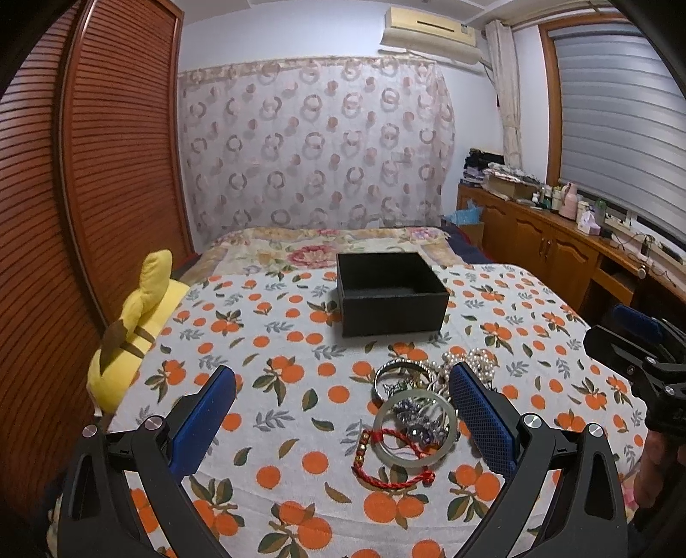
11 feet: is the point at (461, 165) farther than that from the camera? (yes/no)
Answer: no
Estimate the extra distance from the camera to the point at (246, 180) compared with the point at (485, 304). (in feet)
Answer: 5.1 feet
depth check: the point at (357, 368) vs the point at (244, 192), which is farther
Answer: the point at (244, 192)
What depth does the camera see the point at (534, 163) at? (in feet)
Answer: 5.0 feet
Work out how far the point at (250, 138) is from the camera's viewpoint. (in feet)
Answer: 5.8 feet
how far is it the point at (246, 180) to the point at (250, 138)
(in feet)
Answer: 1.2 feet
what's the real distance the point at (485, 304) to the point at (534, 163)
(in feet)
Answer: 6.8 feet
